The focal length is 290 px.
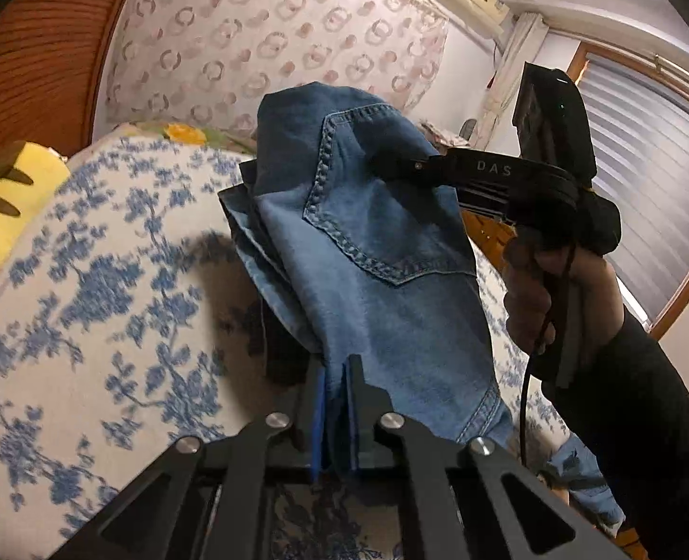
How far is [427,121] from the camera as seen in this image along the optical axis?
6.622ft

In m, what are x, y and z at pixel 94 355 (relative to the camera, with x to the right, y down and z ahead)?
(-0.138, 0.041, 0.113)

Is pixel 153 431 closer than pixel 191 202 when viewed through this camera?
Yes

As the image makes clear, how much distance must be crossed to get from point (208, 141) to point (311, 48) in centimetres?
110.7

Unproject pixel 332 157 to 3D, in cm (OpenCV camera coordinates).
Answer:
(-0.8, -7.9, 17.8)

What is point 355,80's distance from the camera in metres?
1.74

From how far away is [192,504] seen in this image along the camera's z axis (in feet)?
0.15

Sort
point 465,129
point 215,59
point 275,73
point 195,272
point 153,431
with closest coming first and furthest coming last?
point 153,431 → point 195,272 → point 215,59 → point 275,73 → point 465,129

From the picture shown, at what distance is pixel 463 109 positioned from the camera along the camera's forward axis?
207.7 cm

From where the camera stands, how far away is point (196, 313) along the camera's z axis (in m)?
0.17

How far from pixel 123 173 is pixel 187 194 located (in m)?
0.09

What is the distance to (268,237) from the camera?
159 mm

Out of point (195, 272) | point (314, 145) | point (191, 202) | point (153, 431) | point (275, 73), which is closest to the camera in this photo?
point (153, 431)

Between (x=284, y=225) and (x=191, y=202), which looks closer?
(x=284, y=225)

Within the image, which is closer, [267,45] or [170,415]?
[170,415]

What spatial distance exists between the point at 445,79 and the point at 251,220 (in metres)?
2.48

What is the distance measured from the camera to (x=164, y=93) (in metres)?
1.38

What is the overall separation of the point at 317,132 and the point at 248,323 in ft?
0.44

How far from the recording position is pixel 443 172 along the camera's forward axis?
0.17 meters

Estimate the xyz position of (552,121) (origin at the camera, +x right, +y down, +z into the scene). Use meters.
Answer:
(0.132, -0.102, 0.130)

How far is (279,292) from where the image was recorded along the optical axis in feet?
0.47

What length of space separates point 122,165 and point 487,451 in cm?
38.7

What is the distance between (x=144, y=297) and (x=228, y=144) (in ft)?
3.99
